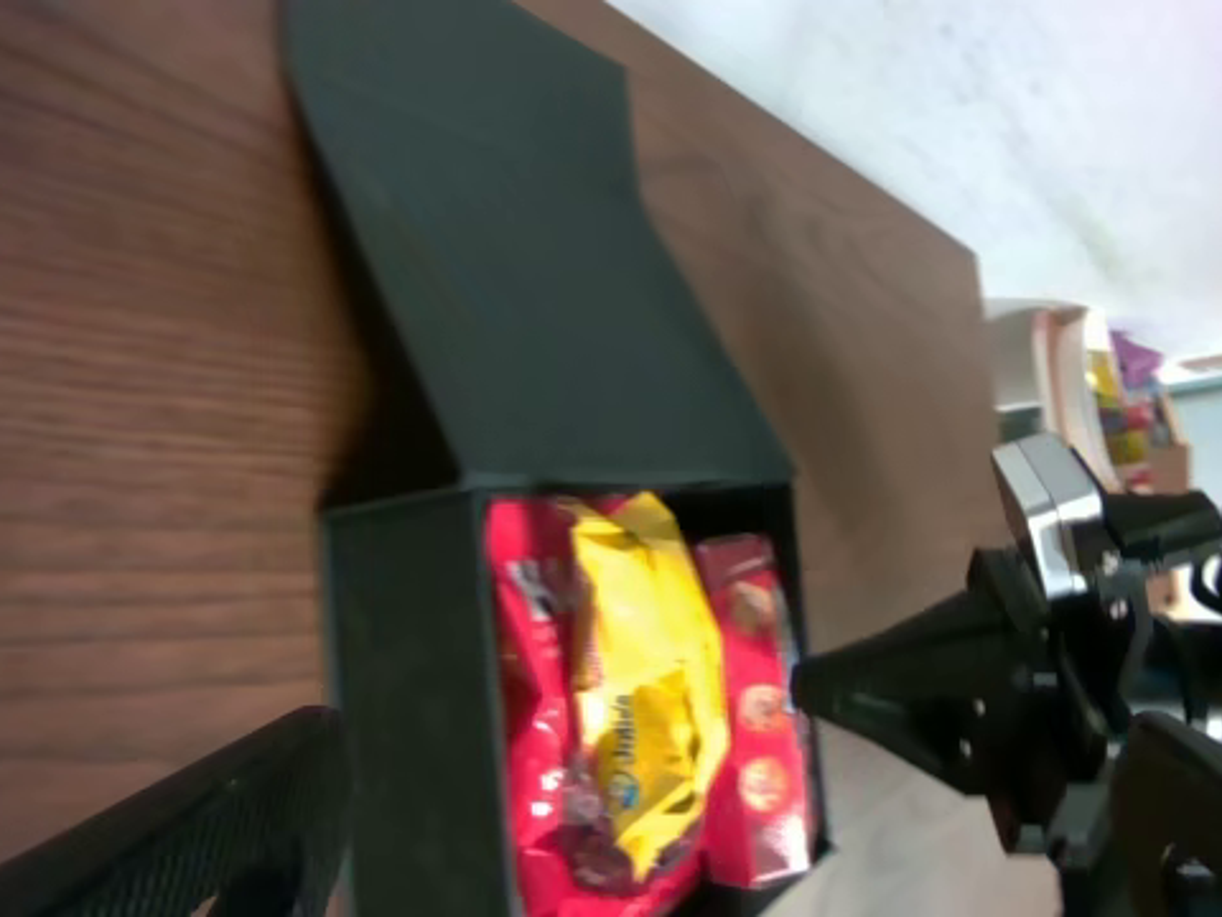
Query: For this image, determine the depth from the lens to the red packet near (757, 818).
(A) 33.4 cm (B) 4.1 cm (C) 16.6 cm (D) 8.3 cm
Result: A
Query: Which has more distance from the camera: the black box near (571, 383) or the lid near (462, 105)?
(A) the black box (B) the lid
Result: B
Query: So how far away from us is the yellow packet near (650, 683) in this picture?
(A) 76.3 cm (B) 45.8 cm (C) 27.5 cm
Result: C
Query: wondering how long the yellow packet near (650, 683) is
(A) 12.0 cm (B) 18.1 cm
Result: A
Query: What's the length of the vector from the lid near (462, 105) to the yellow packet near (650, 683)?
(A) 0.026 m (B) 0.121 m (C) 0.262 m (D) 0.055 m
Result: C
